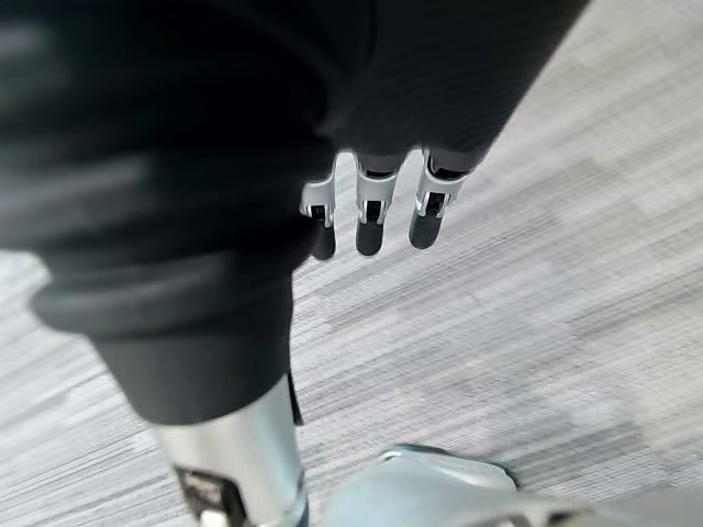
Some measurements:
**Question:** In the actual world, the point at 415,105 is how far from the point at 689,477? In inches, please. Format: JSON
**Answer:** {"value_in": 23}

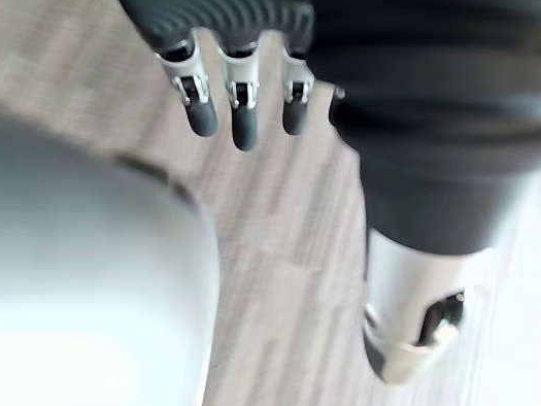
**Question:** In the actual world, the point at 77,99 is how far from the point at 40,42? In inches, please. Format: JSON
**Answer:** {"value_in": 4}

